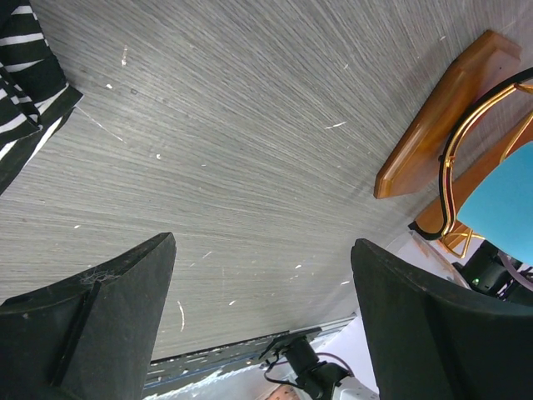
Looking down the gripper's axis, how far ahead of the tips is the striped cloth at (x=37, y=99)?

1.5 inches.

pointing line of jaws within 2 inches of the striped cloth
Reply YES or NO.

NO.

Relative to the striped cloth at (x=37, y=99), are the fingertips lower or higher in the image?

Lower.

